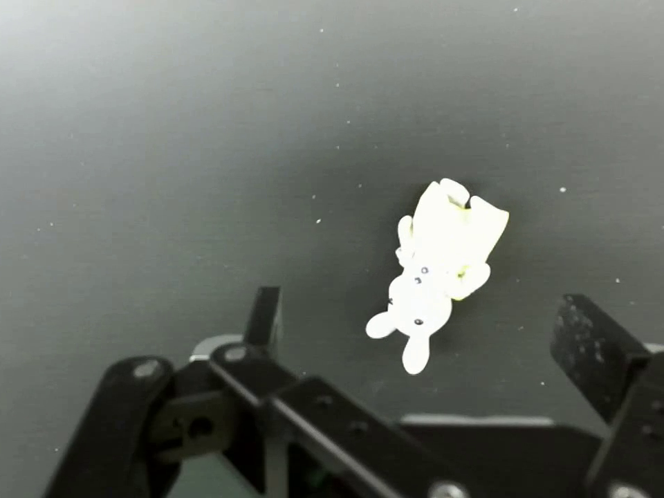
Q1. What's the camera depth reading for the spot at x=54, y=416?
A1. 0.326 meters.

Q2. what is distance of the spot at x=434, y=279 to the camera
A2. 0.241 meters.

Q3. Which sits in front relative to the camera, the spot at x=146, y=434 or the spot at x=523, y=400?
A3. The spot at x=146, y=434.

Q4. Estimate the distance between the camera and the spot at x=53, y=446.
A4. 0.336 meters.

